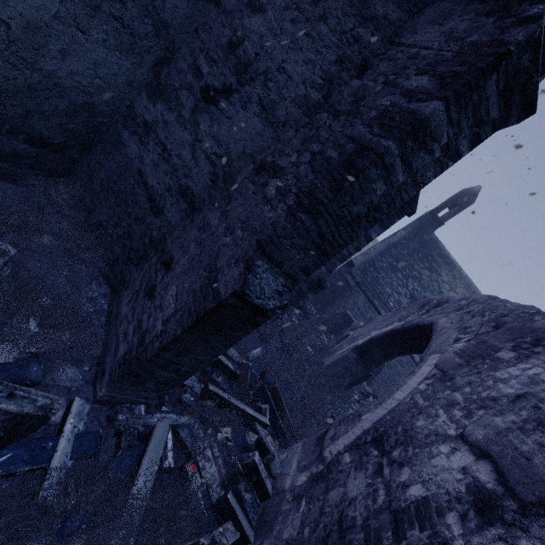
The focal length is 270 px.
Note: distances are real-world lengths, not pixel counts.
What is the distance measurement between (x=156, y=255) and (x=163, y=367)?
157 cm

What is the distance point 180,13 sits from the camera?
330 cm

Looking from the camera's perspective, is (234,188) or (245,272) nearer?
(245,272)

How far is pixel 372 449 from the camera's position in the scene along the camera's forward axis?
3.22 meters

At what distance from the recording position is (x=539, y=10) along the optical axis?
193cm

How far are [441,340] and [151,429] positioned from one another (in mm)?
4633

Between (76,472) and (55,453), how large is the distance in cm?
29

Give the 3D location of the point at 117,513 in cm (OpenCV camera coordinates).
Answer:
(-134, 208, 235)

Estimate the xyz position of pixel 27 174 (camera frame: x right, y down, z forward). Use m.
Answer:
(-3.31, -1.33, 3.68)

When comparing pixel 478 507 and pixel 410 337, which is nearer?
pixel 478 507

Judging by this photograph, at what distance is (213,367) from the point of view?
4586mm

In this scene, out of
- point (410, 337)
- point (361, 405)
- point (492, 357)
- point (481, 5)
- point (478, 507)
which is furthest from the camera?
point (361, 405)

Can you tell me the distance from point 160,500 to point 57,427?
1.18 meters

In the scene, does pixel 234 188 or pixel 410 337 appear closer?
pixel 234 188

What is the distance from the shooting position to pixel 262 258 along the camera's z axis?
251 centimetres

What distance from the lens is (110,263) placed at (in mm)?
4070

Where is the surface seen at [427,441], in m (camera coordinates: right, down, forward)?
(1.53, 1.67, 2.70)

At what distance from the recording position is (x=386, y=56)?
2893 millimetres

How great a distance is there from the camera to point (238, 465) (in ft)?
11.9

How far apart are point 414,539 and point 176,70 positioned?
5429mm

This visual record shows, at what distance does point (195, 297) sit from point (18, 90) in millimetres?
3005

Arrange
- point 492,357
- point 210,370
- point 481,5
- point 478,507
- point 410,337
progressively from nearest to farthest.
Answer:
1. point 478,507
2. point 481,5
3. point 492,357
4. point 210,370
5. point 410,337

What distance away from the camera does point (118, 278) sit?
404 centimetres
